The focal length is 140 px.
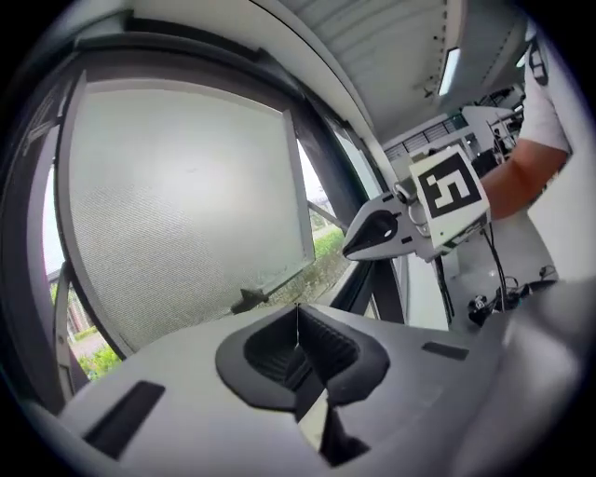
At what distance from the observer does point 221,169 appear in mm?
378

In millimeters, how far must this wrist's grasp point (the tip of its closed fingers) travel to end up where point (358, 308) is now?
285

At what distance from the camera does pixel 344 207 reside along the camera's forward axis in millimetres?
563

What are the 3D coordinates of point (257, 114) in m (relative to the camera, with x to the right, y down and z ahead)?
(-0.158, -0.500, 0.457)

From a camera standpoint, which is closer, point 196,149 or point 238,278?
point 196,149

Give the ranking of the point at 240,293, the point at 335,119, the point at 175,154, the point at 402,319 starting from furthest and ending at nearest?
the point at 335,119
the point at 402,319
the point at 240,293
the point at 175,154

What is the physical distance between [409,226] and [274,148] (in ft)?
1.918

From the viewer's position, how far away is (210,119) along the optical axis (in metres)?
0.326

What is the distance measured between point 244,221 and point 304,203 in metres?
0.307

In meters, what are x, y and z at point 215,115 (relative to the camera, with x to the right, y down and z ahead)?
(-0.261, -0.390, 0.334)

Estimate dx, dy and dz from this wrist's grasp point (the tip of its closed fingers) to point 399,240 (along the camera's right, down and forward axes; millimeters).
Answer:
(122, -48, 44)

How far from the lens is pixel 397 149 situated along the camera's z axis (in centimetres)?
370.6

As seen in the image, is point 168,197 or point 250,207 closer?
point 168,197

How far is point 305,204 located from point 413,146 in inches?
214.78

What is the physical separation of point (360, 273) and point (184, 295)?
49.1 centimetres

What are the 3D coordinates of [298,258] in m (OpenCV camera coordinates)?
(0.010, 0.106, 0.665)

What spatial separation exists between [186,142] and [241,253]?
37.7 centimetres

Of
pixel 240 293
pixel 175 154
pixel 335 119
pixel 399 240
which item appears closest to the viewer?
pixel 399 240

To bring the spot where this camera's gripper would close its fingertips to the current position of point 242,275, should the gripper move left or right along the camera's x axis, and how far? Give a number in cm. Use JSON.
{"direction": "left", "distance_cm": 18.7}

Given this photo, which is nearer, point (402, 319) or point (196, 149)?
point (196, 149)

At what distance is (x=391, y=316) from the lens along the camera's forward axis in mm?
557

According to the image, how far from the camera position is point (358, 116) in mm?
1775

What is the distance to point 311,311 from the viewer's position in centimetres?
9.4

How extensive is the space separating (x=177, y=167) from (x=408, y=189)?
48.0 cm

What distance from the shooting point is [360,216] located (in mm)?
204

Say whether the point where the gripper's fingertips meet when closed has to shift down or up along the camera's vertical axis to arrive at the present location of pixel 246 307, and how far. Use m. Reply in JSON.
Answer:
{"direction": "down", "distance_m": 0.180}

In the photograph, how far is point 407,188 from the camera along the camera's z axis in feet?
0.423
